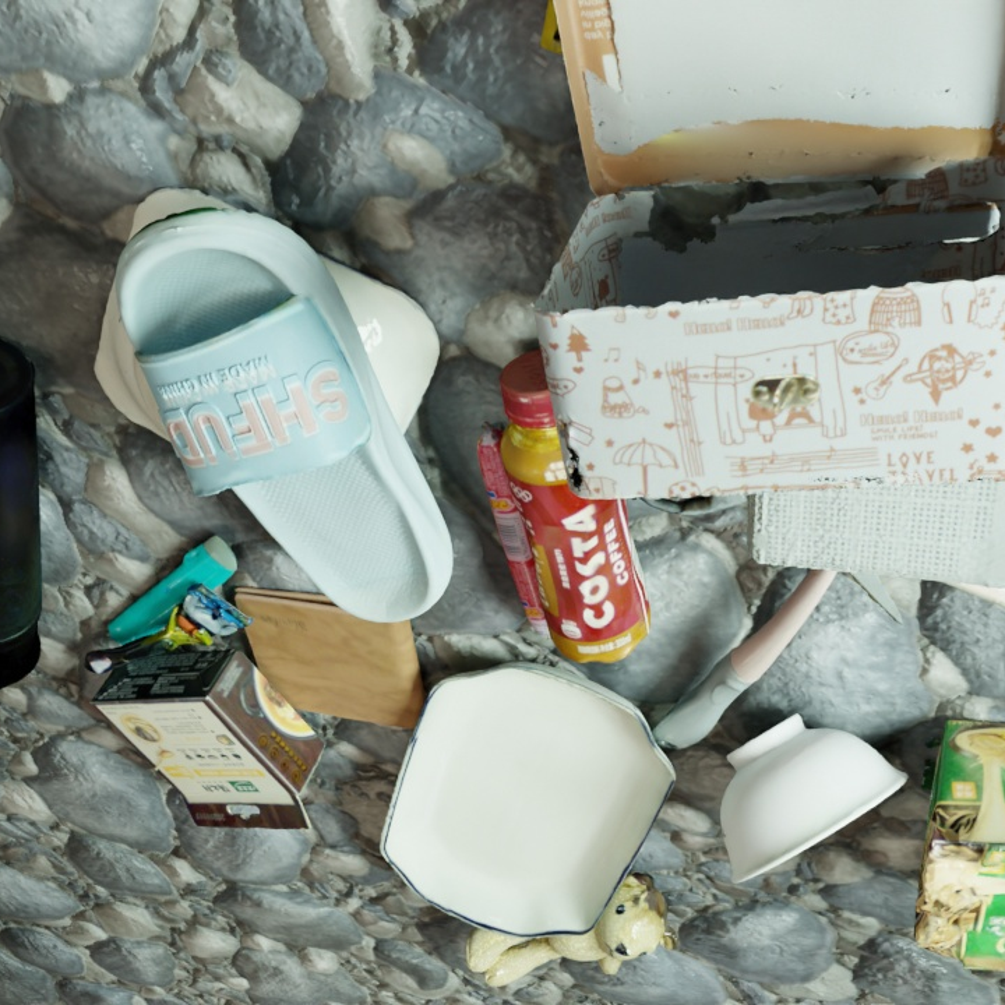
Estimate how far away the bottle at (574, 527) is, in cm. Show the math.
Opposite edges: (527, 352), (611, 663)
Physical span: about 16.4 cm
Span in pixels = sqrt((611 - 527)^2 + (663 - 352)^2) = 322 px
Focal length: about 1280 px
Depth = focal length * physical span / span in pixels = 1280 * 16.4 / 322 = 65.2 cm
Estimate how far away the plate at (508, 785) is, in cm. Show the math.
Opposite edges: (583, 676), (471, 925)
Physical span: about 17.8 cm
Span in pixels = sqrt((583 - 471)^2 + (925 - 676)^2) = 273 px
Depth = focal length * physical span / span in pixels = 1280 * 17.8 / 273 = 83.5 cm
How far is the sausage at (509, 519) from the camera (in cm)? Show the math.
Opposite edges: (485, 426), (542, 637)
Physical span: about 11.9 cm
Span in pixels = sqrt((542 - 485)^2 + (637 - 426)^2) = 219 px
Depth = focal length * physical span / span in pixels = 1280 * 11.9 / 219 = 69.6 cm
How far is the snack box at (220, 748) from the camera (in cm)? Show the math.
Opposite edges: (149, 651), (304, 828)
Physical span: about 15.4 cm
Span in pixels = sqrt((304 - 149)^2 + (828 - 651)^2) = 235 px
Depth = focal length * physical span / span in pixels = 1280 * 15.4 / 235 = 83.9 cm
